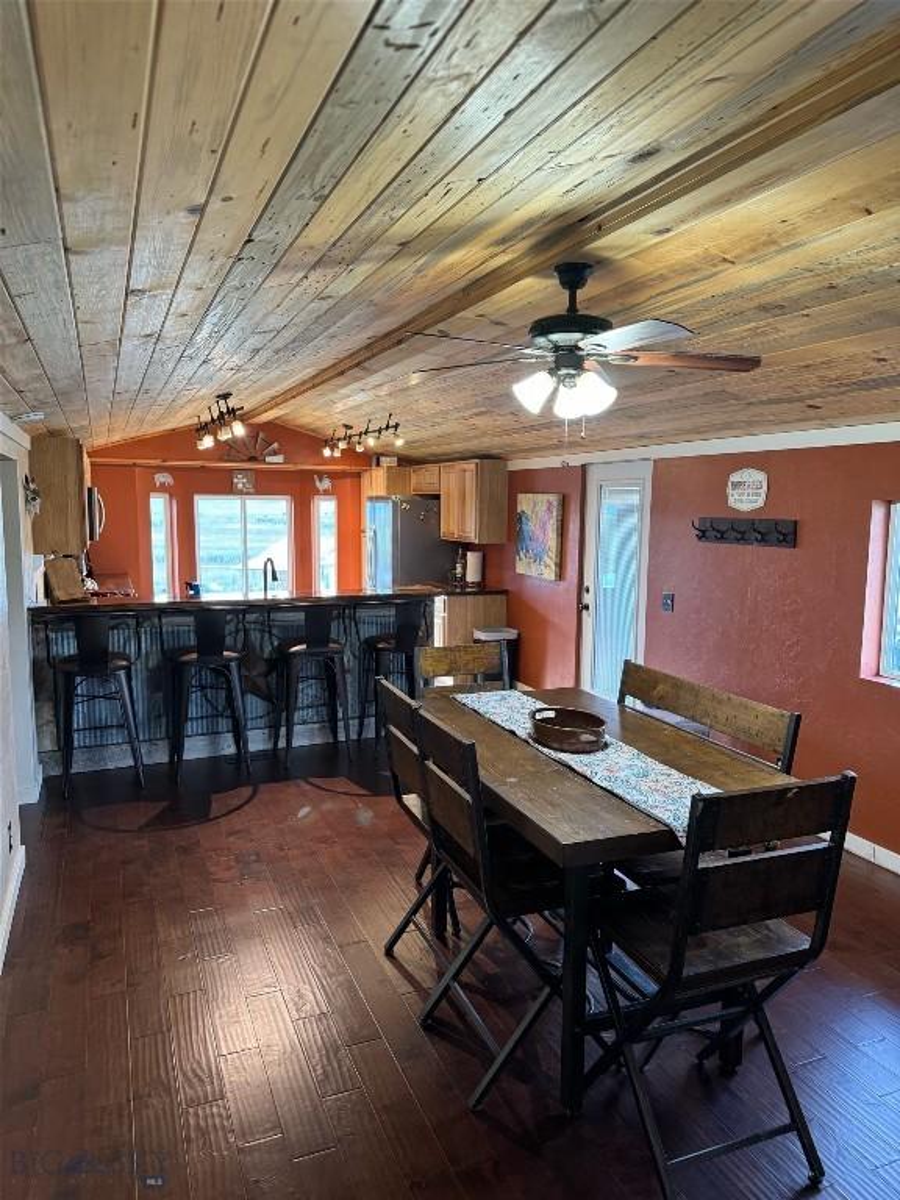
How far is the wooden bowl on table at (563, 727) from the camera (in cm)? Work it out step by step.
Opposite edges: (530, 727), (606, 735)
Actual size: about 26.1 cm
Apparent size = sqrt((606 - 530)^2 + (735 - 727)^2) = 76 px
Focal length: about 790 px
Depth = focal length * actual size / apparent size = 790 * 26.1 / 76 = 271.3 cm
